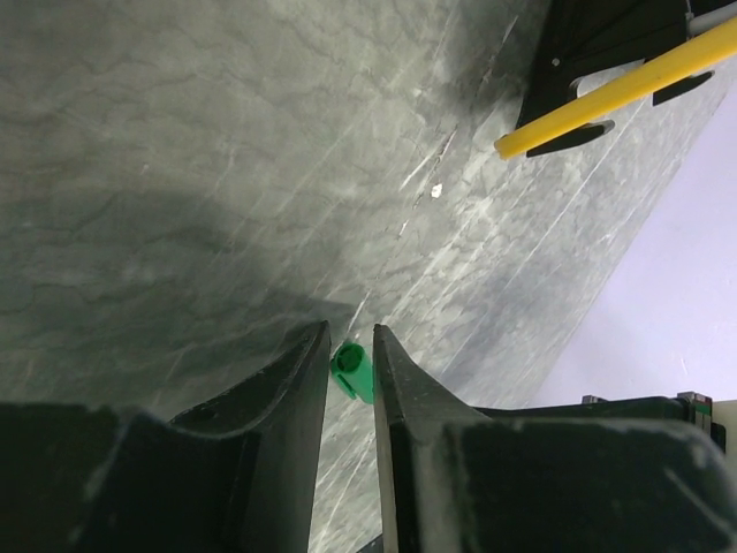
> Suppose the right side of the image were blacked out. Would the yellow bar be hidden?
Yes.
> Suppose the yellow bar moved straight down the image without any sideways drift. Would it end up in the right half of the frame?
Yes.
